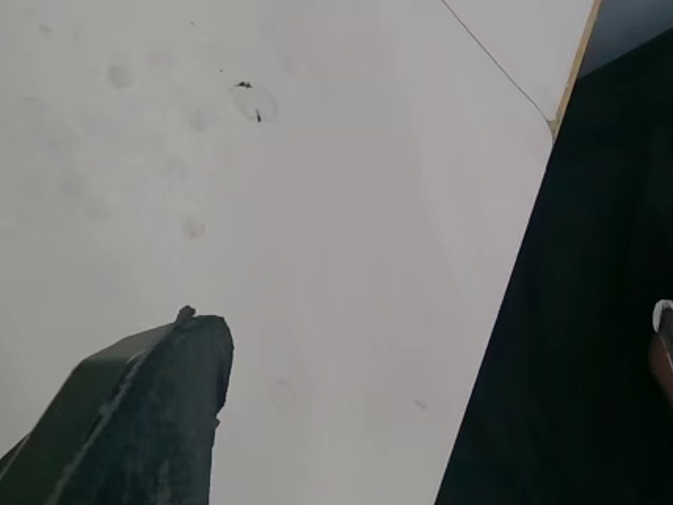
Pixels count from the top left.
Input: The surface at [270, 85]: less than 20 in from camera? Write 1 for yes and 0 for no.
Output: 1
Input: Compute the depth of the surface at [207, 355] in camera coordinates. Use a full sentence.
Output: The camera depth at the surface at [207, 355] is 3.7 in.
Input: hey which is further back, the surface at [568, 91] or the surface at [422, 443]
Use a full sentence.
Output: Of the pair the surface at [568, 91] and the surface at [422, 443], the one farther out is the surface at [568, 91].
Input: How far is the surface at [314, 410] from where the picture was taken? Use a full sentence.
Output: The camera sees the surface at [314, 410] at a depth of 8.0 in.
